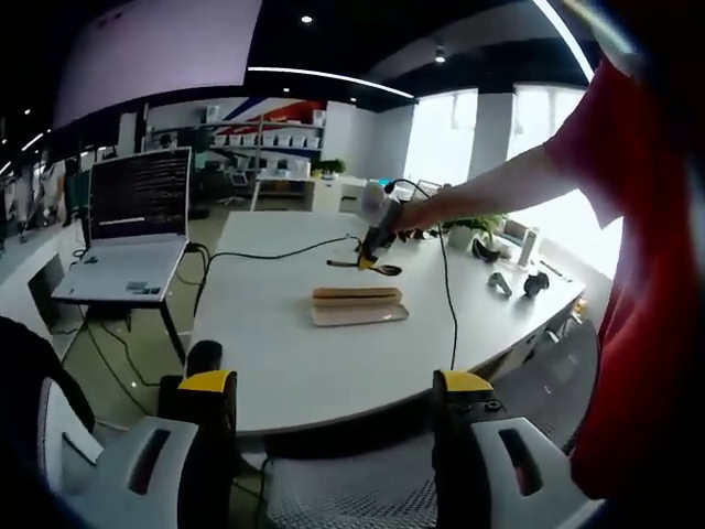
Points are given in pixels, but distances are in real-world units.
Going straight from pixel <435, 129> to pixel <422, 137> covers 0.40 m.
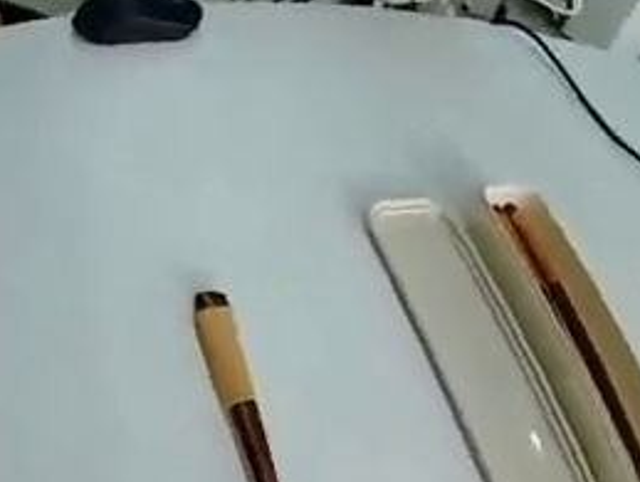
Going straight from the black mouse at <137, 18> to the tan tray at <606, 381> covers 0.40 m.
